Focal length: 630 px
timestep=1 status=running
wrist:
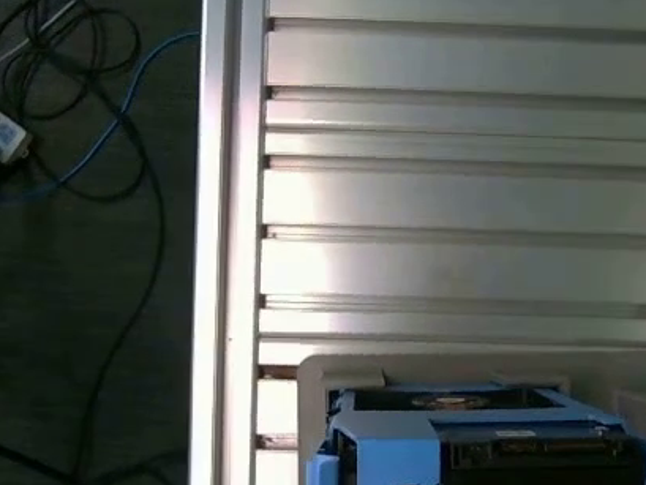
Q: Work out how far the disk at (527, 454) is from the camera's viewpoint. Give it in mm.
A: 191 mm
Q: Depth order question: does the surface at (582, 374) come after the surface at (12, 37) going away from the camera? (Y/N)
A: N
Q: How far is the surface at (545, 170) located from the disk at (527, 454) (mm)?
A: 205 mm
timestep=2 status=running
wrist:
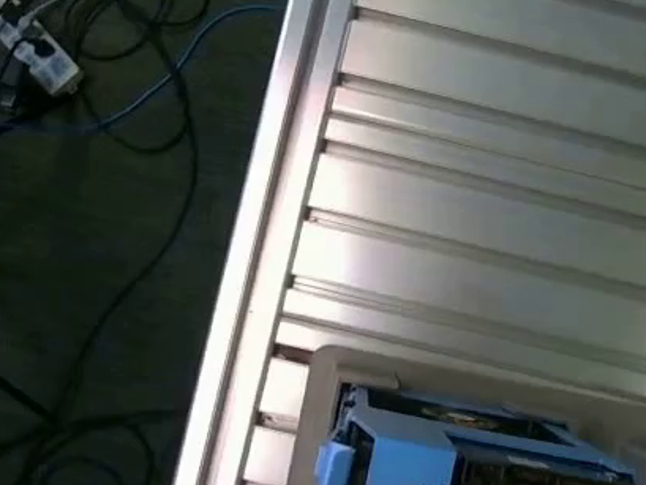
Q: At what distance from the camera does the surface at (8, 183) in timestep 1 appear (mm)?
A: 1232 mm
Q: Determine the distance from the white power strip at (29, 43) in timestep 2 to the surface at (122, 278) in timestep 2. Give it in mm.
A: 461 mm
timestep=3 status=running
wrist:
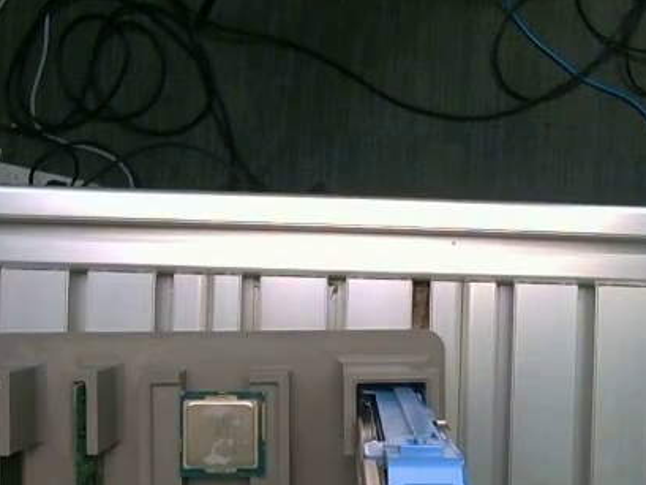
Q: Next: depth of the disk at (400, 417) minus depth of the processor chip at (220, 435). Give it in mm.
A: -77 mm
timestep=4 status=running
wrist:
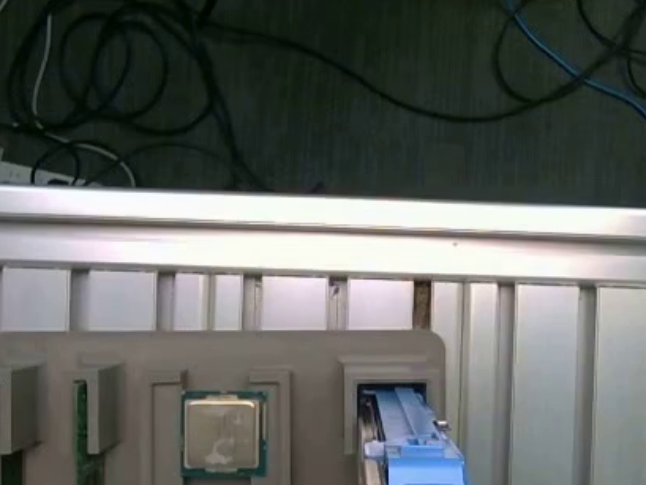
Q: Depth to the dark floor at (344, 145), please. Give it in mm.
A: 1139 mm
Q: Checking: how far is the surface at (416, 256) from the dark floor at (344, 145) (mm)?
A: 864 mm
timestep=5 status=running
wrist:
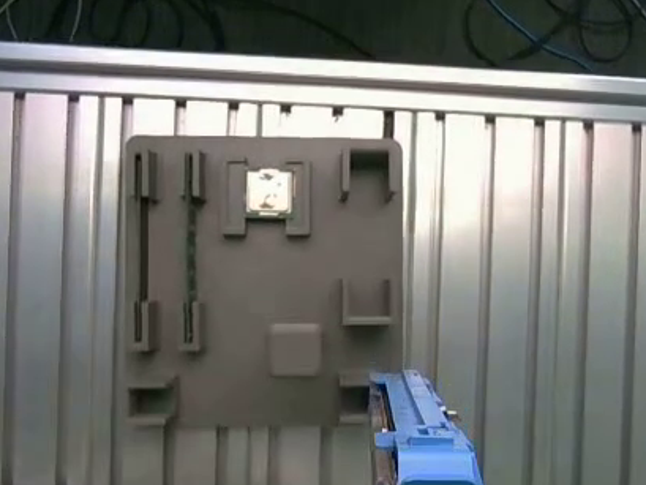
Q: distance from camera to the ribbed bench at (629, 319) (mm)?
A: 474 mm
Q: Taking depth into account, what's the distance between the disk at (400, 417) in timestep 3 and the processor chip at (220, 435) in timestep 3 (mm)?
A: 107 mm
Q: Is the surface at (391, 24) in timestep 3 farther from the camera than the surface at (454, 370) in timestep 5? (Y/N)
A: Y
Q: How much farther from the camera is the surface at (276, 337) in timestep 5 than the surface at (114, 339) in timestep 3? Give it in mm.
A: 184 mm
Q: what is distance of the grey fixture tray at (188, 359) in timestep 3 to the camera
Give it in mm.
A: 282 mm
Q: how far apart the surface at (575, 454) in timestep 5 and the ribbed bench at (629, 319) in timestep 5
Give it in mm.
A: 115 mm
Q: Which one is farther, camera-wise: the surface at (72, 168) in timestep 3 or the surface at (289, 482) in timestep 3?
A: the surface at (72, 168) in timestep 3
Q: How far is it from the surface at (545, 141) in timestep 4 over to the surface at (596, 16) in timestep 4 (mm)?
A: 252 mm
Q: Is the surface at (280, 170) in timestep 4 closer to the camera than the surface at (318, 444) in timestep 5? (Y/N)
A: N
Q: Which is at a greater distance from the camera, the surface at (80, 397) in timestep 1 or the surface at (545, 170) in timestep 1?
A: the surface at (80, 397) in timestep 1
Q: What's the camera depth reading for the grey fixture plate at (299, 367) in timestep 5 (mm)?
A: 467 mm
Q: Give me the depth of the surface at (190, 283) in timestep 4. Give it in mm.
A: 295 mm
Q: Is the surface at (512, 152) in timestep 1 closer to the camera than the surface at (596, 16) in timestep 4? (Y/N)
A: Y
